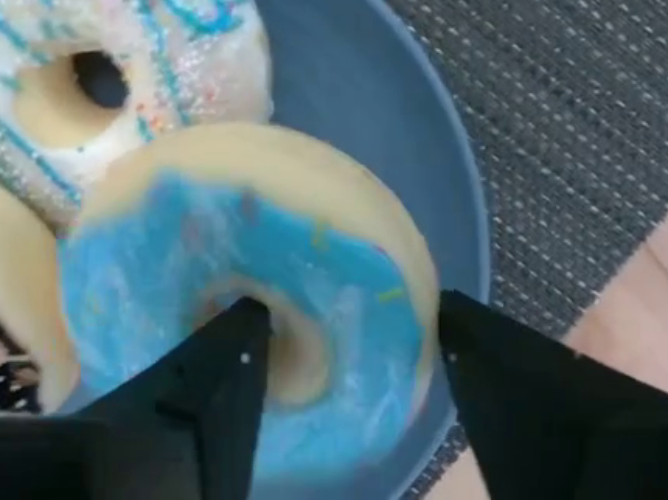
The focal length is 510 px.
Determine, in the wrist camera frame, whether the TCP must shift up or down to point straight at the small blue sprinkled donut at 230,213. up
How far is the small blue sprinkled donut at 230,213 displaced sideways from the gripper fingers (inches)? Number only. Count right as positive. -0.9
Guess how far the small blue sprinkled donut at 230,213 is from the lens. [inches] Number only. 3.6
